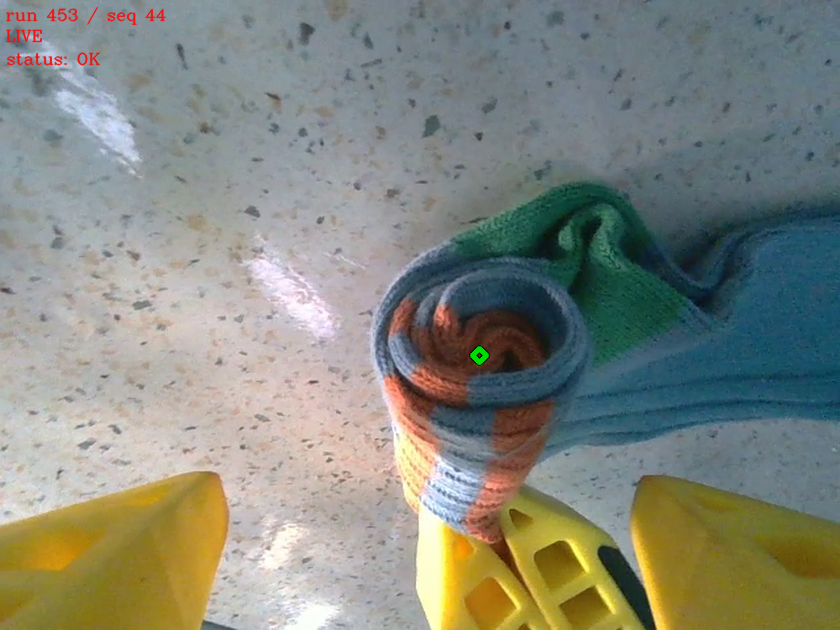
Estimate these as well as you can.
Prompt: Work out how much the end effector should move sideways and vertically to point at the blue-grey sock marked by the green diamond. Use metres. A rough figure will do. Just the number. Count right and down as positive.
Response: [0.01, -0.02]

